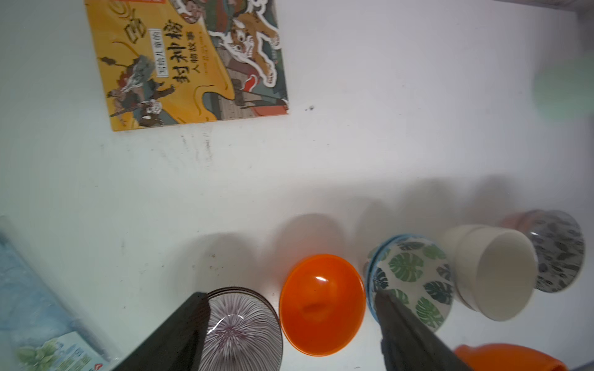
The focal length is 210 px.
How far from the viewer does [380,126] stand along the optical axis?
34.5 cm

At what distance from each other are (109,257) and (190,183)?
125mm

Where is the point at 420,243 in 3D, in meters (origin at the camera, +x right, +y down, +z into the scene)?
(0.172, 0.077, 0.282)

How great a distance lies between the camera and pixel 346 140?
33.0 cm

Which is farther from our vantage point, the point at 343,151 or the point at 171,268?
the point at 343,151

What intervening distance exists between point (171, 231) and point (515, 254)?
1.555 ft

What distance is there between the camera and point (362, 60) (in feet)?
1.129

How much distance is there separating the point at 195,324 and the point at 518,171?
0.582 m

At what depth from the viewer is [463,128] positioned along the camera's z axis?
1.253 feet

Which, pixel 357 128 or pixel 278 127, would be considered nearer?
pixel 278 127

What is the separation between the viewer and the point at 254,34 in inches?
11.70

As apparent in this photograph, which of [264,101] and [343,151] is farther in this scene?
[343,151]

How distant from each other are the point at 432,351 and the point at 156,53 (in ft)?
1.188

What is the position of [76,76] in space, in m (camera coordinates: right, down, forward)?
(-0.269, -0.124, 0.258)

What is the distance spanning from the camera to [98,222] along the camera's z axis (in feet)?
0.837

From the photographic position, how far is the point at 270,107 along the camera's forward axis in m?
0.303

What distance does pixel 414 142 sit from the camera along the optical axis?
1.173ft
